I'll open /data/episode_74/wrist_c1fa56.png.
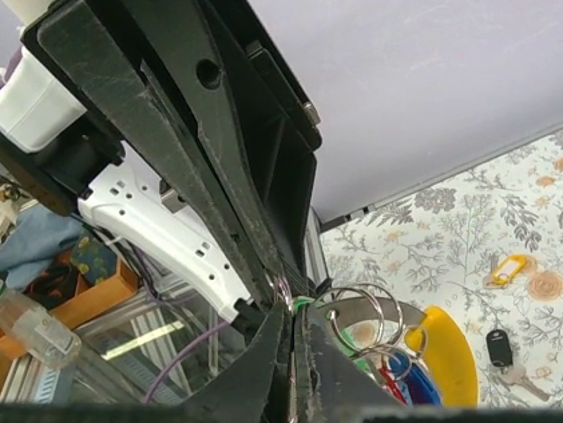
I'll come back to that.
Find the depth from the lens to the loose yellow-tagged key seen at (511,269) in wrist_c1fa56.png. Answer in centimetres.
about 58.8 cm
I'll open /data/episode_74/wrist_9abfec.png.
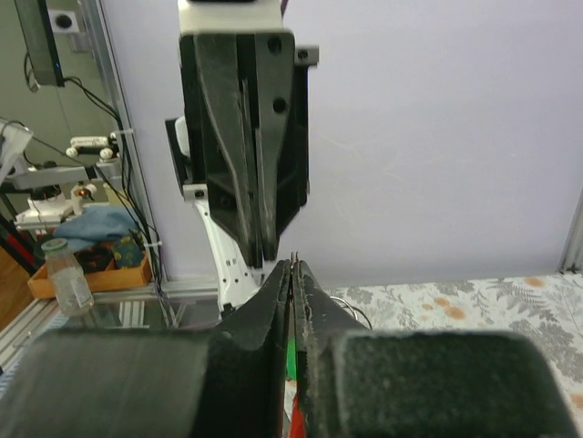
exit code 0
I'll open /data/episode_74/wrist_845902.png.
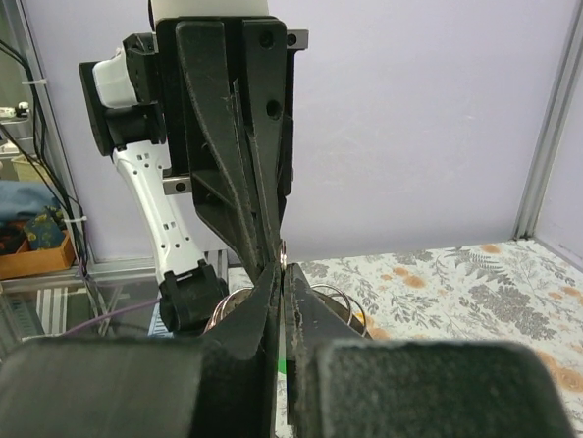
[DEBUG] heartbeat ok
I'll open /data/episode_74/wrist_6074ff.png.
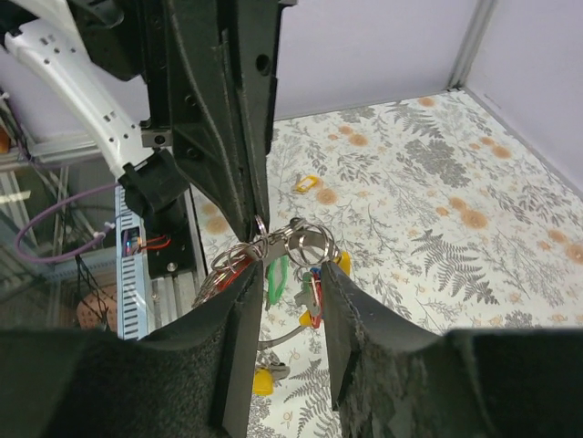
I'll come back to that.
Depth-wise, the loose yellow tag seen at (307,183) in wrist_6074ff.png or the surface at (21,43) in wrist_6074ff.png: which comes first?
the surface at (21,43) in wrist_6074ff.png
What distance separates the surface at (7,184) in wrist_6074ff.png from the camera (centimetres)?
about 67.6 cm
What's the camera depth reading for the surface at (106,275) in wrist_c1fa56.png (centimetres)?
about 91.8 cm
